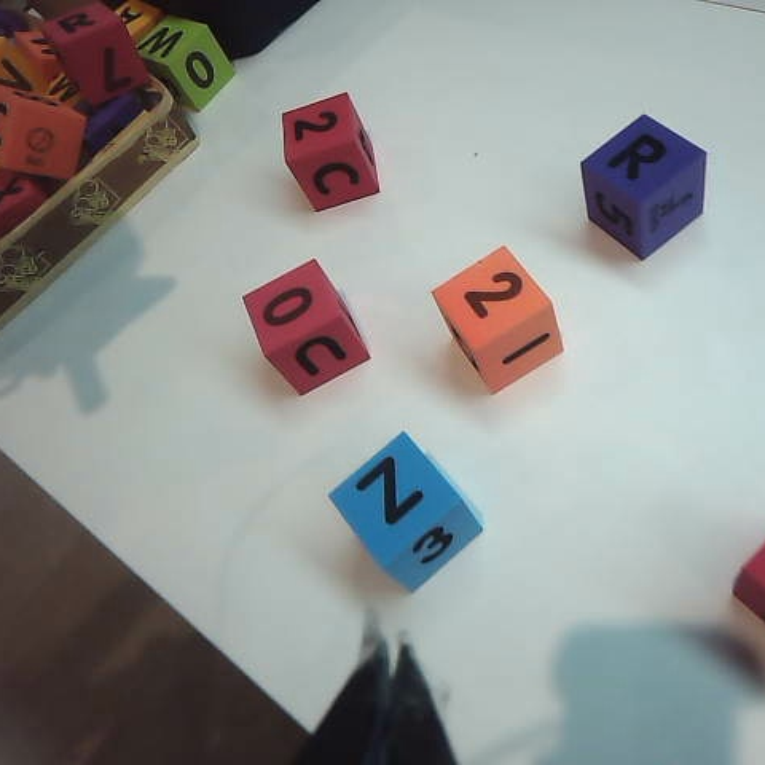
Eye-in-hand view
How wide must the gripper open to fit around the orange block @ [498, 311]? Just about 5.2cm.
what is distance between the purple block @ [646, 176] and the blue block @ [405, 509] I'd say 22.9cm.
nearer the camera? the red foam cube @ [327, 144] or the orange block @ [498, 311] Looks like the orange block.
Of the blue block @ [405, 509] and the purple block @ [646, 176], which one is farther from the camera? The purple block sits farther back.
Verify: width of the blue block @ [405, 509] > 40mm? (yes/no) yes
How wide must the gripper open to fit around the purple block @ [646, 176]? I'd estimate 7.3cm.
